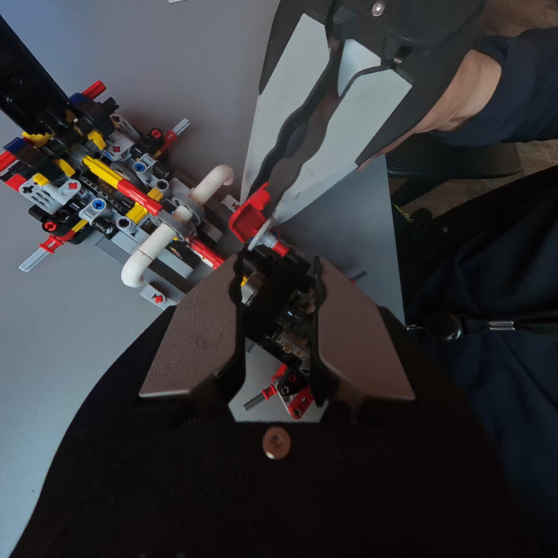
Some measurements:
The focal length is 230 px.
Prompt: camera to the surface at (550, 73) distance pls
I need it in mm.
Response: Maybe 195 millimeters.

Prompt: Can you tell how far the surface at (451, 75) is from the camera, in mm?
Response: About 108 millimeters from the camera.

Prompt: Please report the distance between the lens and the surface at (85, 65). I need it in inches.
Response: About 6.6 inches from the camera.

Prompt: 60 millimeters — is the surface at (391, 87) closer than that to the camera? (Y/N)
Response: N.

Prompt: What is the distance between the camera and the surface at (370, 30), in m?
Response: The depth is 0.114 meters.

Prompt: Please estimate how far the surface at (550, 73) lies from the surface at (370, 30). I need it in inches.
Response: roughly 8.0 inches

